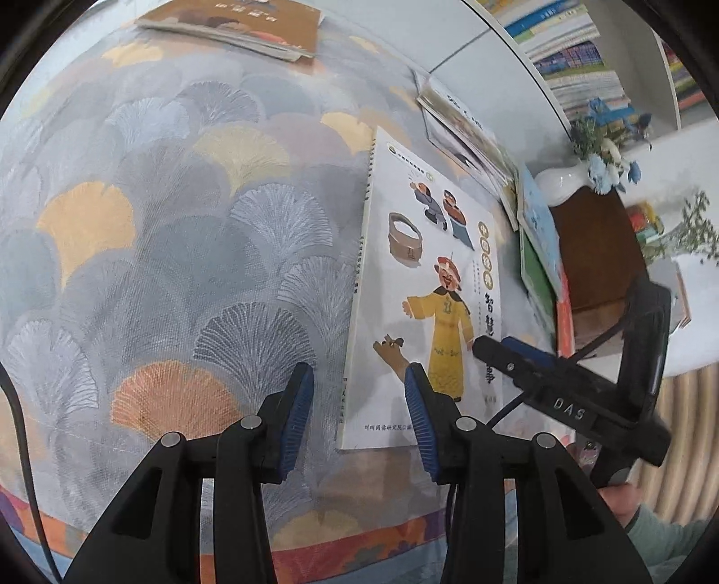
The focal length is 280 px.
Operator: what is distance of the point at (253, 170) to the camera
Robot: I'd say 119 mm.
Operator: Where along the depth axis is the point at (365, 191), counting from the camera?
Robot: 162 mm from the camera.
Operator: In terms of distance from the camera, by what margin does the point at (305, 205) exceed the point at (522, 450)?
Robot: Approximately 70 mm.
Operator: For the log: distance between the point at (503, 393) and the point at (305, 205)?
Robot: Approximately 215 mm.
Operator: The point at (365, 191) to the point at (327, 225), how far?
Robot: approx 42 mm
